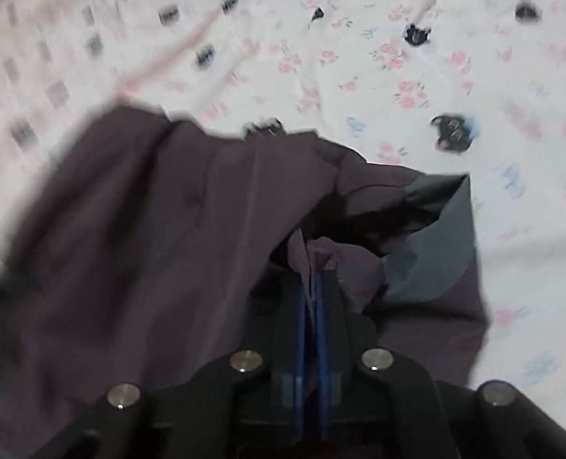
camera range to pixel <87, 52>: 20.2 inches.
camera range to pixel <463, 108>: 9.3 inches.
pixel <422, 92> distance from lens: 10.2 inches.
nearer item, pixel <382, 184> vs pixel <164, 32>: Pixel <382, 184>.
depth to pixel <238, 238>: 5.9 inches.
